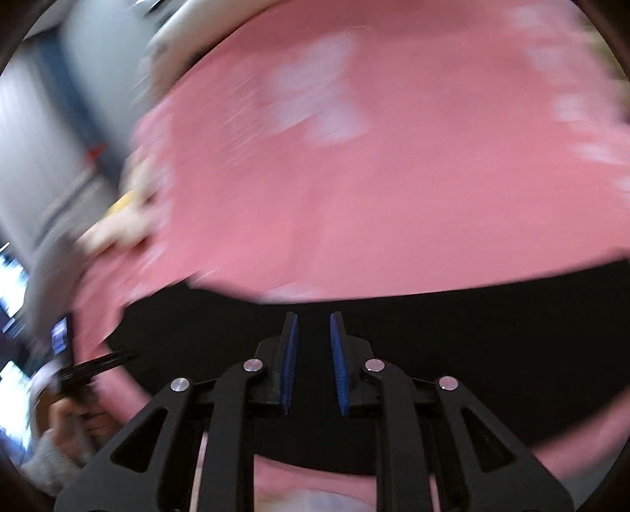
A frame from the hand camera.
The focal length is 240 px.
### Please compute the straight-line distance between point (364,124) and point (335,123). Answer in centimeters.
6.4 cm

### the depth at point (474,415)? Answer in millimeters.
50 mm

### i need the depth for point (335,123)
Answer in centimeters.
43.5 cm

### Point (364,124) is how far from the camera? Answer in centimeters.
40.5 cm

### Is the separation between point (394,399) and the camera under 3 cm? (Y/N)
N

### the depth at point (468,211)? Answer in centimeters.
25.0 cm

